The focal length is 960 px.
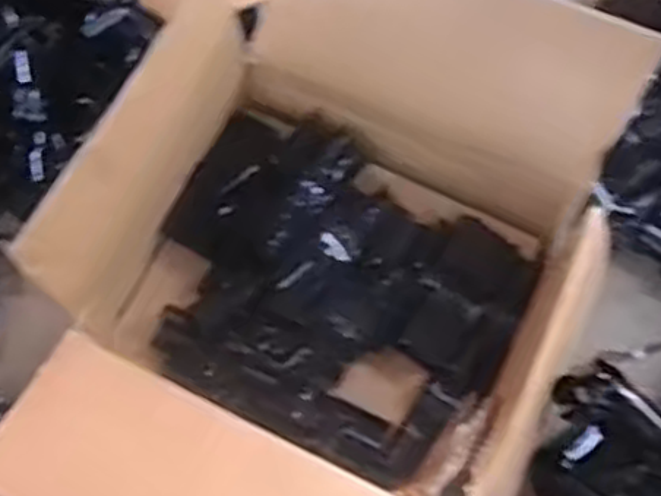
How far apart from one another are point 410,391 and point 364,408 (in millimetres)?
40

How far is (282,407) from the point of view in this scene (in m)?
0.795

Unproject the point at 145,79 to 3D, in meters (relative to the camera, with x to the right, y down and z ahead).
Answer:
(-0.133, -0.120, 0.661)

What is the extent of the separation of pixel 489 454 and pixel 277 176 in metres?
0.281

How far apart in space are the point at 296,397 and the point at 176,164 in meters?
0.216

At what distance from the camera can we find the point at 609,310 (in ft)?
3.050

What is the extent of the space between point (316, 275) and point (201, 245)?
0.104m

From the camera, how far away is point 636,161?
0.930 metres

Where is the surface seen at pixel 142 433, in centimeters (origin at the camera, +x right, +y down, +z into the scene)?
(-13.9, 13.3, 69.6)

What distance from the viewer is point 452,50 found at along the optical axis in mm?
824

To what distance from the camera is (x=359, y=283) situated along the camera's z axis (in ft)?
2.669

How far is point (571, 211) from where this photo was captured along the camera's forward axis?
806mm

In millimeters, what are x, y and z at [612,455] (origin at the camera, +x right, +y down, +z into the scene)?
(232, 172, 857)

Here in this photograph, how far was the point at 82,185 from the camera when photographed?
643mm

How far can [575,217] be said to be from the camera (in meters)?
0.804

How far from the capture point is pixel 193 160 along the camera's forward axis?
0.831 meters
